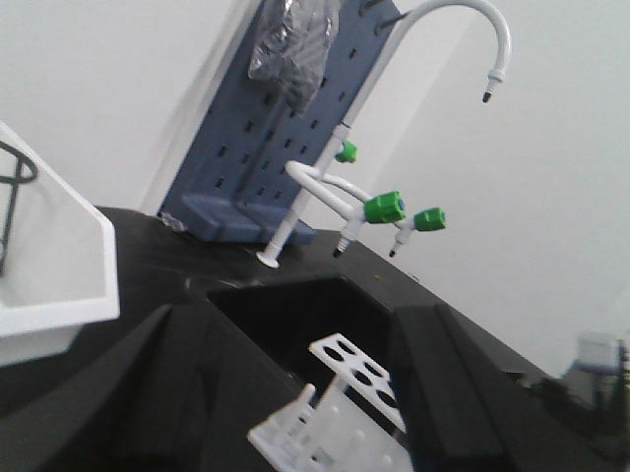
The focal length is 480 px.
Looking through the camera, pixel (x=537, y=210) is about 1.279 metres away.
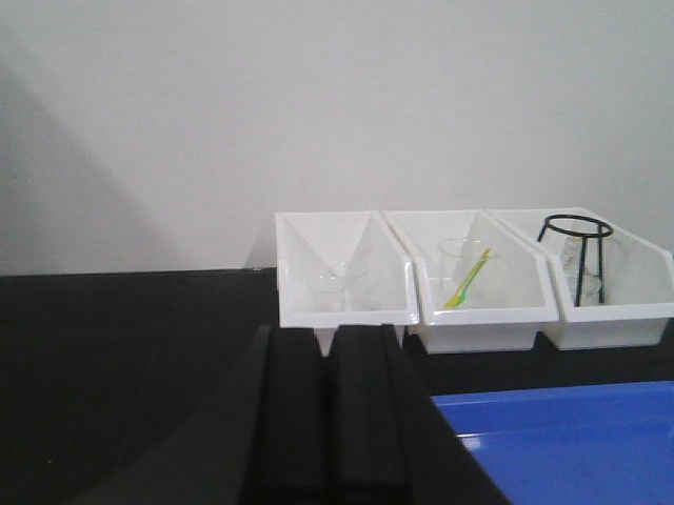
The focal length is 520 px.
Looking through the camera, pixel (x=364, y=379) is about 0.092 metres away.
